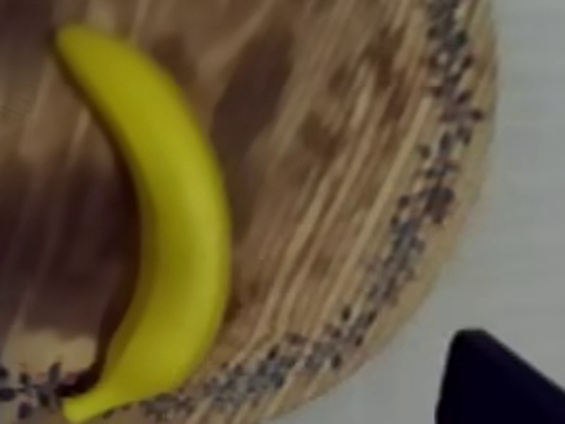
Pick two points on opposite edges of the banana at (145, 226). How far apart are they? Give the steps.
Real size: about 14.3 cm
Edges: (143, 52), (147, 396)
Size in pixels = sqrt((147 - 143)^2 + (396 - 52)^2) = 344 px
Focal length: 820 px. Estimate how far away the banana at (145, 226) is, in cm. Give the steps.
Depth = focal length * real size / size in pixels = 820 * 14.3 / 344 = 34.1 cm
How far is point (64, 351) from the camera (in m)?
0.339
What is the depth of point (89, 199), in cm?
34.5
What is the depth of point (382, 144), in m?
0.350
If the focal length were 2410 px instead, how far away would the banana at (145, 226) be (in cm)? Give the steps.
Depth = focal length * real size / size in pixels = 2410 * 14.3 / 344 = 100.2 cm
